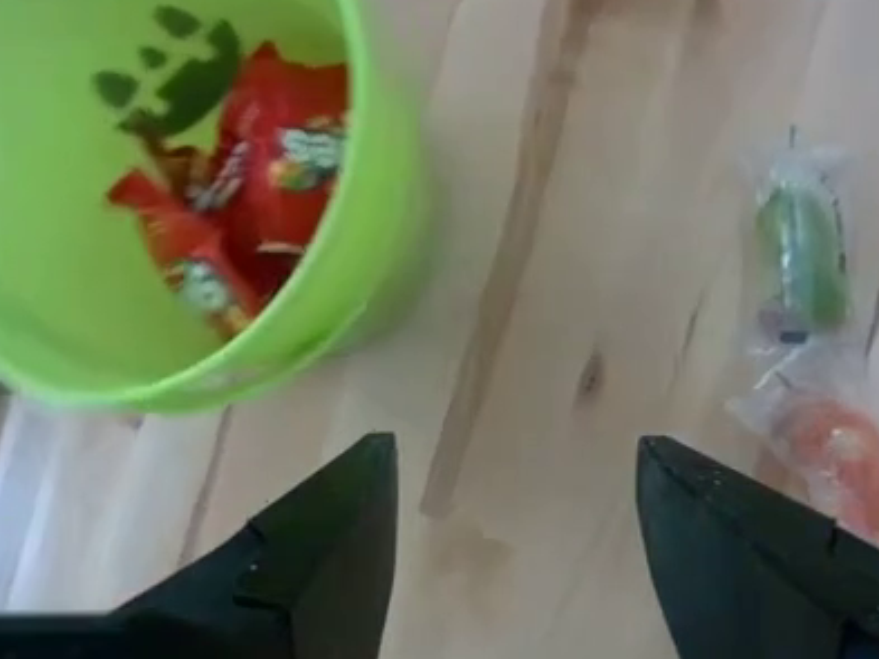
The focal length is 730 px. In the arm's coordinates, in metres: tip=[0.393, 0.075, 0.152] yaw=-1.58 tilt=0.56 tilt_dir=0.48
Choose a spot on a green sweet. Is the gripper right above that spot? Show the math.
Green sweet: pixel (801, 244)
Spot straight below the gripper: (610, 451)
Gap right in the image ≈ 0.066 m
Gap up in the image ≈ 0.069 m
Image right, in the arm's axes = (cos(yaw), sin(yaw)) = (cos(-1.58), sin(-1.58)) = (-0.009, -1.000)
Image up, in the arm's axes = (-sin(yaw), cos(yaw)) = (1.000, -0.009)
Move = gap right × image right + gap up × image up = 0.066 × (-0.009, -1.000) + 0.069 × (1.000, -0.009) = (0.068, -0.067) m
New position = tip + move = (0.393, 0.075) + (0.068, -0.067) = (0.461, 0.008) m
Length of the move = √(0.068² + (-0.067)²) = 0.095 m
Lined up (within 0.02 m)? 0.095 ≥ 0.02, so no
